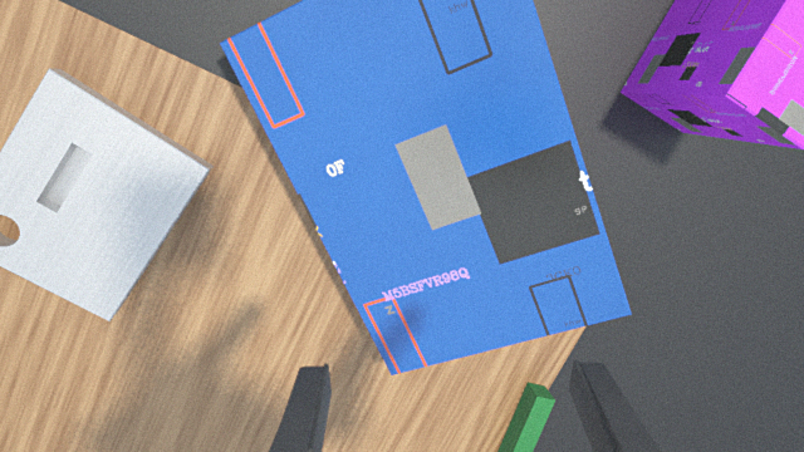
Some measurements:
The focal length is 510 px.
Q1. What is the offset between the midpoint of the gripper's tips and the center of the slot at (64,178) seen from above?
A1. 13.7 cm.

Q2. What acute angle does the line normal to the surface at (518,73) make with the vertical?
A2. 19°.

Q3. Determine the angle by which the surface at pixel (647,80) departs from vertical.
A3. 0°.

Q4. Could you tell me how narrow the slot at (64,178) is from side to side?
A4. 0.9 cm.

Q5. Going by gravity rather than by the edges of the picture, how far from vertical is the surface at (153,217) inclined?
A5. 90°.

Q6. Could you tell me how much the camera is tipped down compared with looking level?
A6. 72°.

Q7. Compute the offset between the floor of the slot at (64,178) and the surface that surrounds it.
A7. 0.8 cm.

